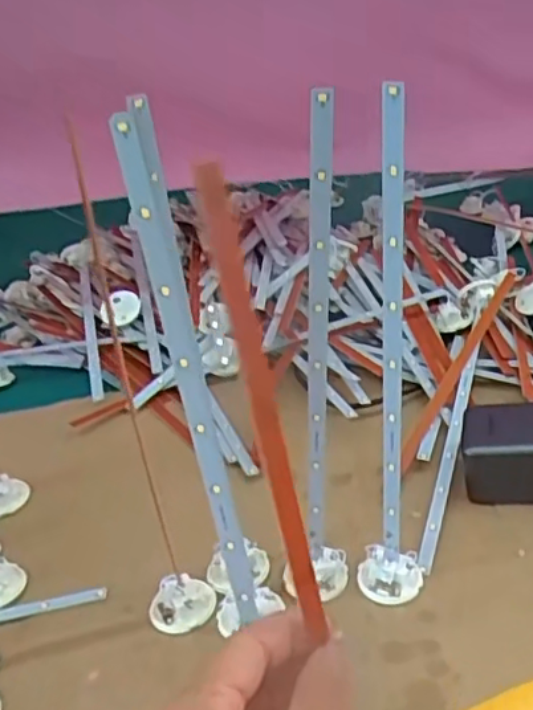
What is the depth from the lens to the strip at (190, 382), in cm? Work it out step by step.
Edges: (127, 103), (253, 618)
Physical size across the line of sight ≈ 24.2 cm
Size in the image = √((253 − 127)² + (618 − 103)²) = 530 px
Focal length ≈ 740 px
Depth = focal length × physical size / size in the image = 740 × 24.2 / 530 = 33.8 cm
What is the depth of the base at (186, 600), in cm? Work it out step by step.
Edges: (149, 606), (216, 605)
Physical size across the line of sight ≈ 4.0 cm
Size in the image = √((216 − 149)² + (606 − 605)²) = 67 px
Depth = focal length × physical size / size in the image = 740 × 4.0 / 67 = 44.2 cm
